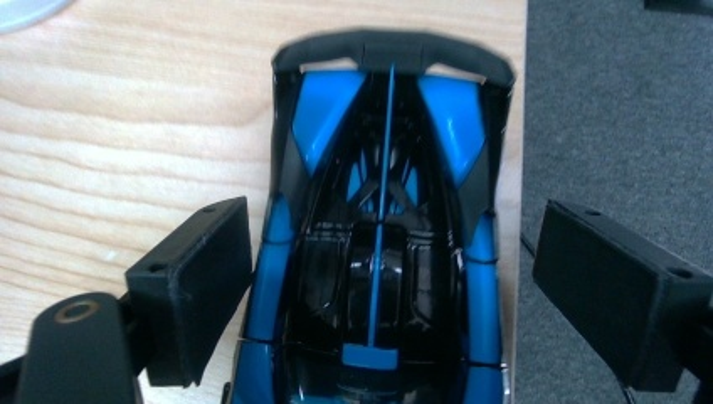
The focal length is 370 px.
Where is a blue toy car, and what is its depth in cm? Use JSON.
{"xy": [372, 324], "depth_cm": 7.7}
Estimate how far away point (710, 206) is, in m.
0.750
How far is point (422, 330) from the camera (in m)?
0.078
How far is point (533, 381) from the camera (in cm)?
67.0
